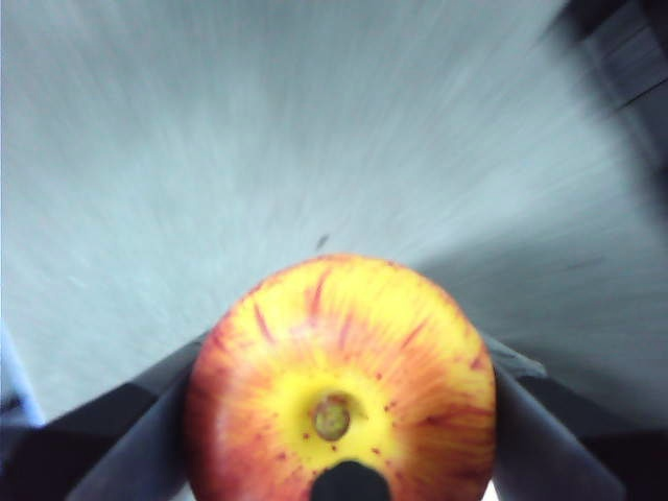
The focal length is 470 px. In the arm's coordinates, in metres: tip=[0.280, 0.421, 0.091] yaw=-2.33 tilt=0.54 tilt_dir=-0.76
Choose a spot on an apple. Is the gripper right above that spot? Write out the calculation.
Apple: at (338, 380)
Spot straight below the gripper: (341, 340)
Gap right in the image ≈ -0.002 m
Gap up in the image ≈ -0.006 m
Image right, in the arm's axes = (cos(yaw), sin(yaw)) = (cos(-2.33), sin(-2.33)) = (-0.688, -0.725)
Image up, in the arm's axes = (-sin(yaw), cos(yaw)) = (0.725, -0.688)
Move = gap right * image right + gap up * image up = -0.002 * (-0.688, -0.725) + (-0.006) * (0.725, -0.688) = (-0.003, 0.006) m
New position = tip + move = (0.280, 0.421) + (-0.003, 0.006) = (0.277, 0.427) m
Distance to move = sqrt((-0.003)^2 + 0.006^2) = 0.007 m
Lined up (within 0.02 m)? 0.007 < 0.02, so yes
